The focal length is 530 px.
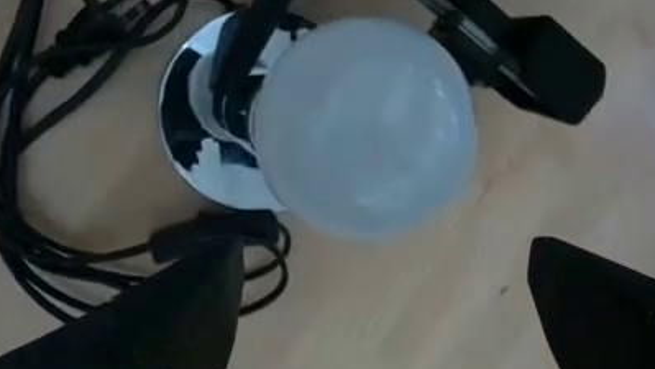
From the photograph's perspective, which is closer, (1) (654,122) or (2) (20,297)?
(2) (20,297)

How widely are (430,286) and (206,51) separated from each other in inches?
7.46

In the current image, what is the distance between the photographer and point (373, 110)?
0.457ft

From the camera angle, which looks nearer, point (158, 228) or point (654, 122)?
point (158, 228)

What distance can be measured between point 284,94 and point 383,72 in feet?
0.088

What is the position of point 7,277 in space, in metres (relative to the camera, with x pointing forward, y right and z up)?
(0.252, -0.151, -0.044)

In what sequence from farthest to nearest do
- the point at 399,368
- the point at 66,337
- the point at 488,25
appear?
the point at 399,368
the point at 488,25
the point at 66,337

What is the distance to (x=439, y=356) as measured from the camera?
1.107 feet

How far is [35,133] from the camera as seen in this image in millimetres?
242

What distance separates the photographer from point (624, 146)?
0.353 metres

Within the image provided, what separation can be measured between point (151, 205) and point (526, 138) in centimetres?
22.3

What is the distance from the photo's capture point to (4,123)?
240 millimetres

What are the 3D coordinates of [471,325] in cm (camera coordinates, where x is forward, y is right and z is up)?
(34.1, 9.2, -9.0)

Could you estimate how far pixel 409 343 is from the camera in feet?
1.079

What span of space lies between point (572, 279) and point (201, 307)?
0.061m

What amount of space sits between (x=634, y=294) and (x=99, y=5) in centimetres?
24.3

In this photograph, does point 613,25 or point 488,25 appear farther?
point 613,25

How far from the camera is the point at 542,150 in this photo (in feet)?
1.096

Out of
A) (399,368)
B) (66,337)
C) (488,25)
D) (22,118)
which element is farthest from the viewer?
(399,368)

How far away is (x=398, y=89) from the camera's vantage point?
0.457 feet

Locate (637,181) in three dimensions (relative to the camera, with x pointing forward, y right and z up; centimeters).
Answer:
(36.2, 21.3, 0.2)

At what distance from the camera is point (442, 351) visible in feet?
1.108

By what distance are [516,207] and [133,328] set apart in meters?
0.303
